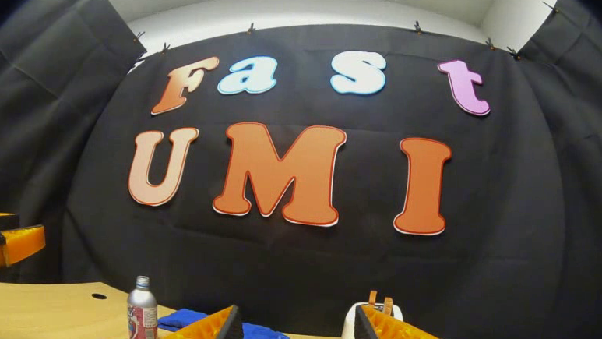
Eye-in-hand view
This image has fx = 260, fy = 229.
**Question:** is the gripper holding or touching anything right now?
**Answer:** Nothing, the jaws look empty

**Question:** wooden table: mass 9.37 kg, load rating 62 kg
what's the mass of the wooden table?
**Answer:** The wooden table's mass is 9.37 kg.

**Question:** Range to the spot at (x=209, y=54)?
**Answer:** About 95.0cm.

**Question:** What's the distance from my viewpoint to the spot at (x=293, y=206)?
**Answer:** About 68.5cm.

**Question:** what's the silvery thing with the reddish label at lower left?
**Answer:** A metallic bottle

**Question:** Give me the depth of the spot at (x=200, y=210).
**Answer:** About 71.8cm.

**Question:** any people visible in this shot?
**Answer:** No, nobody visible

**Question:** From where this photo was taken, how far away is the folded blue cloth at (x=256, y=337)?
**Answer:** About 50.4cm.

